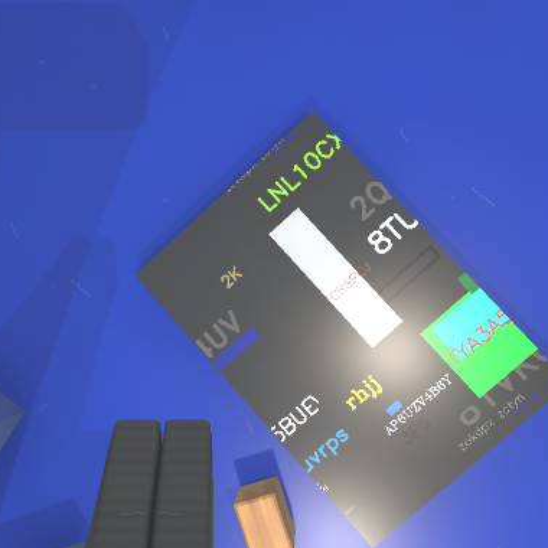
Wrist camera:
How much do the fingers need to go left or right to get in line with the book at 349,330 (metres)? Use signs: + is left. -0.076
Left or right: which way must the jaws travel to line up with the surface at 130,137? left
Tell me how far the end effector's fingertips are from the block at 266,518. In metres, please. 0.259
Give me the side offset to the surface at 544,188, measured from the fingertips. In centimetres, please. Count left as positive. -18.3
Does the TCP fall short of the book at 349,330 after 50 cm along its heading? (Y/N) N
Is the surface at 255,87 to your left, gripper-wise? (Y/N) N
